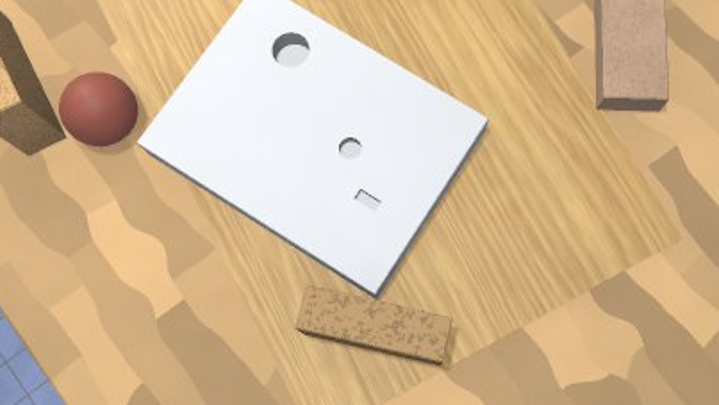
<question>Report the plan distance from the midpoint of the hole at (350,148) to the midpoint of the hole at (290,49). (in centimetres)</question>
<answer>7 cm</answer>
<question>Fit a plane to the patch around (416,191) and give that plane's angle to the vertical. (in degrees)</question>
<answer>90 degrees</answer>
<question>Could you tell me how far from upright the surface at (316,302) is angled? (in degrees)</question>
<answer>90 degrees</answer>
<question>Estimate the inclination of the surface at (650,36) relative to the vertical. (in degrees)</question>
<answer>90 degrees</answer>
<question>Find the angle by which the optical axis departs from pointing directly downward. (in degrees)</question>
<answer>14 degrees</answer>
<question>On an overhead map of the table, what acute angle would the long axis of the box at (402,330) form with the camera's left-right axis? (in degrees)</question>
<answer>14 degrees</answer>
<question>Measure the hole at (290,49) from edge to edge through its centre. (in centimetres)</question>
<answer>2 cm</answer>
